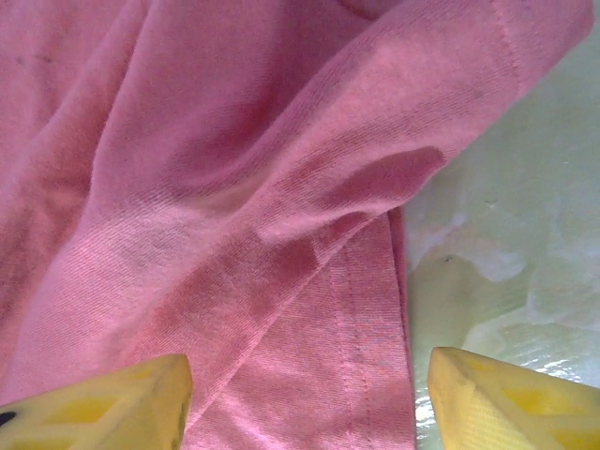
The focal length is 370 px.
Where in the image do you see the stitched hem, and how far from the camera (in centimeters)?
(366, 356), 11.9 centimeters

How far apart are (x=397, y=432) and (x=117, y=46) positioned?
0.523 feet

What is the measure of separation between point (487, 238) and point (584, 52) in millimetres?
57

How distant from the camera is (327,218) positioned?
0.375ft

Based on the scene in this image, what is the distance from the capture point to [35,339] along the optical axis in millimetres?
115

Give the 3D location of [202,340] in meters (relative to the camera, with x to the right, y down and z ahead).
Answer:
(-0.037, 0.042, 0.132)

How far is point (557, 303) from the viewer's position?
4.13 inches

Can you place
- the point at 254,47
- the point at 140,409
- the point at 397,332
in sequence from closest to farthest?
the point at 140,409, the point at 254,47, the point at 397,332

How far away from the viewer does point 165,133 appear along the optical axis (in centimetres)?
8.8

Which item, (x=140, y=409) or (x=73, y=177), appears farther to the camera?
(x=73, y=177)

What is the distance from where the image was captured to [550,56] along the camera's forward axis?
0.087 m

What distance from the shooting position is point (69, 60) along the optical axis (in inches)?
5.42

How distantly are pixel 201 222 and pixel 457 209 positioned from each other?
74 millimetres

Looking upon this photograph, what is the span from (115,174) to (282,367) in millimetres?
82

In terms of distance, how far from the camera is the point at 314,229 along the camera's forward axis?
0.119m

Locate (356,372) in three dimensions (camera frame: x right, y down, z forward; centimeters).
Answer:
(1.8, 4.9, 12.0)

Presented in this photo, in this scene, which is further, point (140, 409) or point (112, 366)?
point (112, 366)

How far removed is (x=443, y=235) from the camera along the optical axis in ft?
0.364
